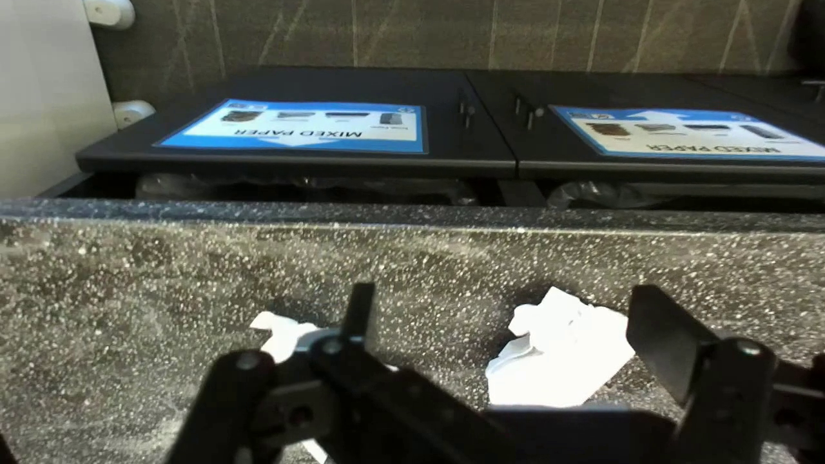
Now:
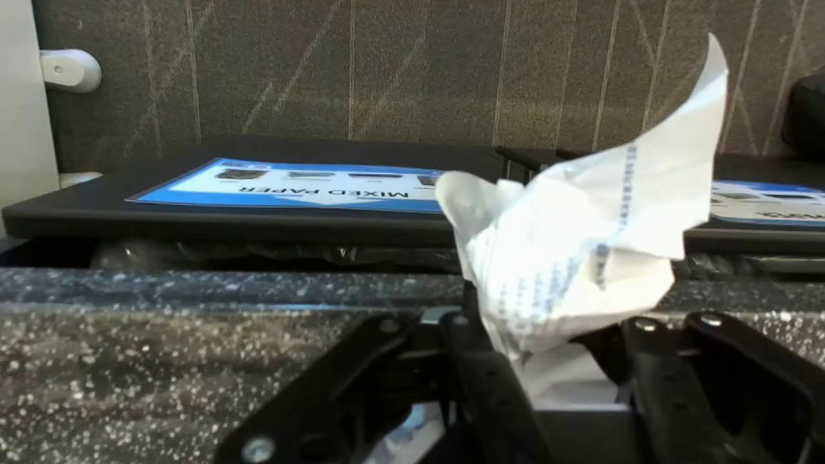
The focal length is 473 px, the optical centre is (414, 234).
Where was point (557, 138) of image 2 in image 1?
[552, 58]
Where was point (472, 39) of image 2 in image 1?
out of view
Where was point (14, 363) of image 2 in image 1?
[94, 248]
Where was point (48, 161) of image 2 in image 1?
[101, 93]
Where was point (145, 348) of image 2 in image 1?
[156, 242]
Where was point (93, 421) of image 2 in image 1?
[136, 278]
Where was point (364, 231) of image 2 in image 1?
[317, 165]
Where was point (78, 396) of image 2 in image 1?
[127, 265]
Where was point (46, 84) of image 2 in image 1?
[91, 24]
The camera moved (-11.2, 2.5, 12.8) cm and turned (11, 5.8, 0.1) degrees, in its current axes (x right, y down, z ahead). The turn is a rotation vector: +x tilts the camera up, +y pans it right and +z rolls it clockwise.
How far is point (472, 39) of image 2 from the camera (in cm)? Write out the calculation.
Match in image 1: out of view, so can't triangulate
Depth: about 94.7 cm
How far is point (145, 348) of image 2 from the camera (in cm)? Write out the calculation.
Match in image 1: (156, 242)
Lens distortion: small
Corrected for the turn = (156, 242) rotated by (-11, -5.8, -0.1) degrees = (83, 338)
Shift in x = 83 - 145 = -62 px
Pixels from centre = 83 - 414 = -331 px
Depth = (focal length * move right - pixels from centre * move ahead) / shift = (473 * (-11.2) - (-331) * 12.8) / (-62) = (-5297.6 - (-4236.8)) / (-62) = -1060.8 / (-62) = 17.1 cm
